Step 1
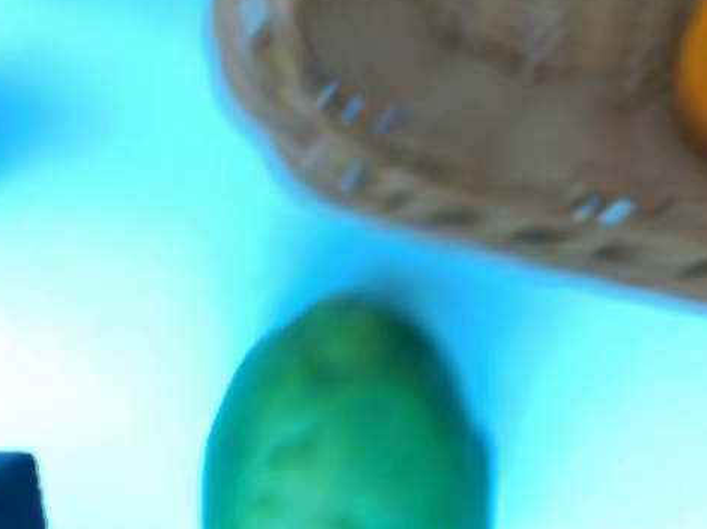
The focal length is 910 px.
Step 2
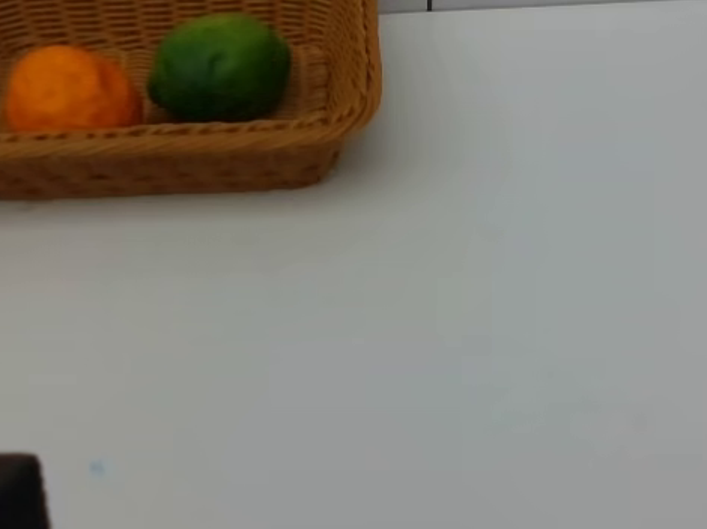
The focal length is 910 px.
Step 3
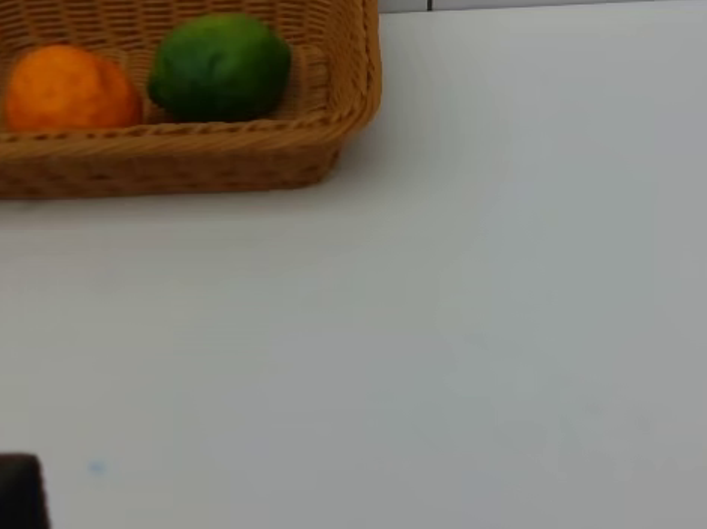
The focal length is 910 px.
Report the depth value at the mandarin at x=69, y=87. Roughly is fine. About 508 millimetres.
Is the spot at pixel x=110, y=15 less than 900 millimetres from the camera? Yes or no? Yes.
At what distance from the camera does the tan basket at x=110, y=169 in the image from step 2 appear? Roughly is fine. About 522 millimetres.
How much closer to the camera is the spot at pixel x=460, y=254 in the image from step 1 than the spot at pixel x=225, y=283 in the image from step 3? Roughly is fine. 265 millimetres.
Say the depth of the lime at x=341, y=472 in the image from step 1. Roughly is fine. About 183 millimetres.
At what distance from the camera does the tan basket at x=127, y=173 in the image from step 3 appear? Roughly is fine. About 529 millimetres.
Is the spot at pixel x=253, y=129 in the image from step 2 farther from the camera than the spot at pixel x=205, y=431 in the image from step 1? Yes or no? Yes.
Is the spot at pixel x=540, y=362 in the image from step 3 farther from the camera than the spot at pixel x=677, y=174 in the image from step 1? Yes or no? Yes.
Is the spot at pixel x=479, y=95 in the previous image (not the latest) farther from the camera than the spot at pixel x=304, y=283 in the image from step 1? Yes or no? Yes.
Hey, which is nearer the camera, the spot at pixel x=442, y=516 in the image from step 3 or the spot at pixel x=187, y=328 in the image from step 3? The spot at pixel x=442, y=516 in the image from step 3.
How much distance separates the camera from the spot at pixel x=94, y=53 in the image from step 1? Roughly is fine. About 231 millimetres.
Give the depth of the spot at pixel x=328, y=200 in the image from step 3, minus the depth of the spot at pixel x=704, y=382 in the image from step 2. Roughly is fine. 99 millimetres.
